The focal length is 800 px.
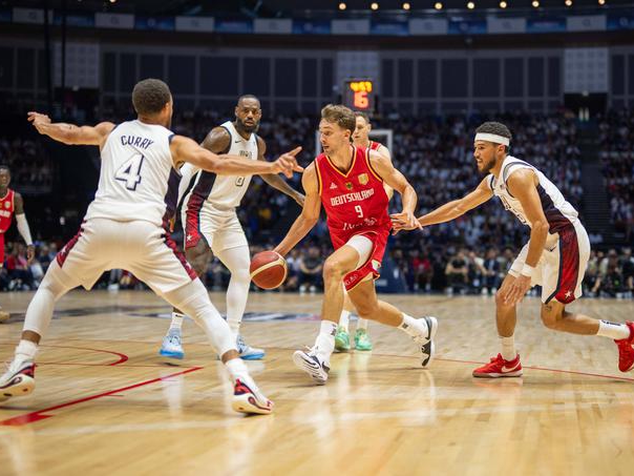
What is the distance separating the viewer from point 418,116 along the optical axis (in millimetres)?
32531

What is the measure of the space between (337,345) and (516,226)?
1742 centimetres

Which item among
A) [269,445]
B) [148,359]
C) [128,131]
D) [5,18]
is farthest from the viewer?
[5,18]

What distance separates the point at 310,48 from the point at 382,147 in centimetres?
2812

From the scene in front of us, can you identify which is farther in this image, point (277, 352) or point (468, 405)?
point (277, 352)

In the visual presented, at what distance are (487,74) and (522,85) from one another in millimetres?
1565

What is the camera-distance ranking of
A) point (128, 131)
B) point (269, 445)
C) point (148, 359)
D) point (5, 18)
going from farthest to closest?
point (5, 18) → point (148, 359) → point (128, 131) → point (269, 445)

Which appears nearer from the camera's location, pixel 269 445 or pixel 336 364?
pixel 269 445

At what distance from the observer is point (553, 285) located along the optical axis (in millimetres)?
5945

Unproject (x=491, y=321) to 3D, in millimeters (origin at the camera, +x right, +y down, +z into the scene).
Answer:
(2544, 1207, 11578)

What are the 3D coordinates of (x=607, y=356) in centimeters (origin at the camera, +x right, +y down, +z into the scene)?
(270, 110, 741)

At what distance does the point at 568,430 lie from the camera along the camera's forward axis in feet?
13.5

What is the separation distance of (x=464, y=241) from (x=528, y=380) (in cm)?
1831

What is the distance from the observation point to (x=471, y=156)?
95.6ft

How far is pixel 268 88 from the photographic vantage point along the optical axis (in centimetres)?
3516

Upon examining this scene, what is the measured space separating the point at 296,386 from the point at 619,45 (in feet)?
105

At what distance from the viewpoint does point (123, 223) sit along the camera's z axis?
14.4ft

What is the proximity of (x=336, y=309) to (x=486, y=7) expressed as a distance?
3049cm

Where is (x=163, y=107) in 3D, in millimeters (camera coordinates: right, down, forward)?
(-907, -768, 4691)

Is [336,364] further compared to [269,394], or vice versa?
[336,364]

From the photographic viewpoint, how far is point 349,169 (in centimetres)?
611

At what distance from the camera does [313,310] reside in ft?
44.1

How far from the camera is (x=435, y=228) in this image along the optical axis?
24.2 meters
